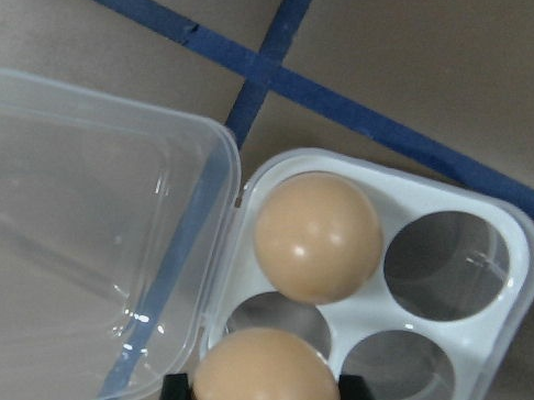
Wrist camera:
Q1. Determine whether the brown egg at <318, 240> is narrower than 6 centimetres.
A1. yes

